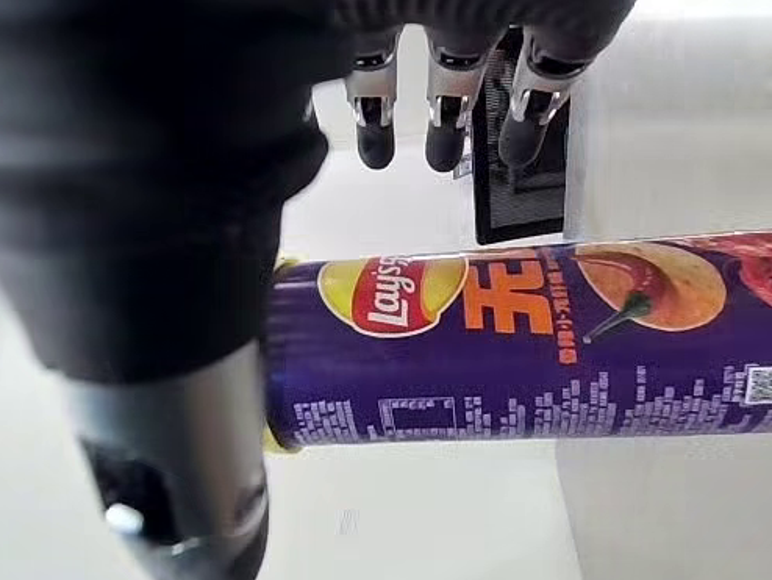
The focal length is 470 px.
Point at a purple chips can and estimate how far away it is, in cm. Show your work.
Location: (747, 332)
Edge pixels: (570, 245), (584, 435)
Apparent size = √((584 - 570)² + (435 - 245)²) = 191 px
Real size ≈ 4.3 cm
Depth = focal length × real size / apparent size = 470 × 4.3 / 191 = 10.6 cm
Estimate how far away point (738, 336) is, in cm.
9.8
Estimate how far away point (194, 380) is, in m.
0.063
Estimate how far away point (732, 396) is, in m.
0.098
